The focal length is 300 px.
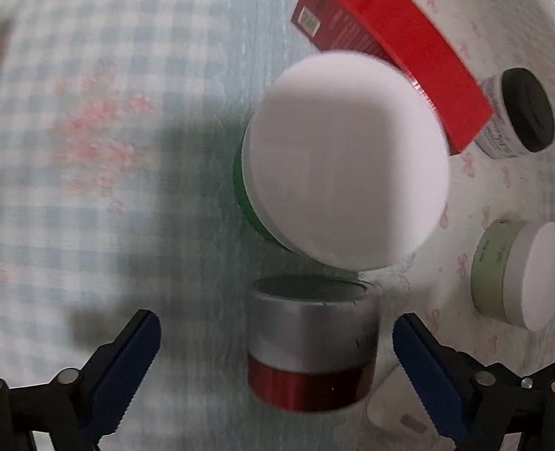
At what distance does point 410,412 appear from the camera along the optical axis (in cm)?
13.7

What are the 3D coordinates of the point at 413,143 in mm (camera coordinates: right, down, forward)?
(41, -25, 83)

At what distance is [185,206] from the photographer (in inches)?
4.51

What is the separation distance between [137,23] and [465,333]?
0.797ft

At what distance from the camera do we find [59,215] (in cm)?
10.1

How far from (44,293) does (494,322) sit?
9.93 inches

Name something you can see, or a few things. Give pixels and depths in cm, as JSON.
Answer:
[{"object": "red box", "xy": [390, 44], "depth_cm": 9.9}, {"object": "silver-and-red jar", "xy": [311, 343], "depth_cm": 8.8}, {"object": "white lid", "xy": [520, 279], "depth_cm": 11.6}, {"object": "black-lidded jar", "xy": [520, 113], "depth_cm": 11.5}]

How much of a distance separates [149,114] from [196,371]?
0.108 metres

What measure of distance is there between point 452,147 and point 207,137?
100 mm

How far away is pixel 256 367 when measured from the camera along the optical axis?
0.097m

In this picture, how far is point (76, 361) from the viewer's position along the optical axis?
3.94 inches

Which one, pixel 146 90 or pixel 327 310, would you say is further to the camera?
pixel 146 90

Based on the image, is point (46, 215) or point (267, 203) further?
point (46, 215)

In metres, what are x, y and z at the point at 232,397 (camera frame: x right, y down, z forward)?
(-0.020, 0.075, 0.116)

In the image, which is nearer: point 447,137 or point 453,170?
point 447,137

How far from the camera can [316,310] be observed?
0.088m

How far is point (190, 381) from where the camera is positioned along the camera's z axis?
112mm

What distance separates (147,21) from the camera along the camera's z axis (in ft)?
0.354
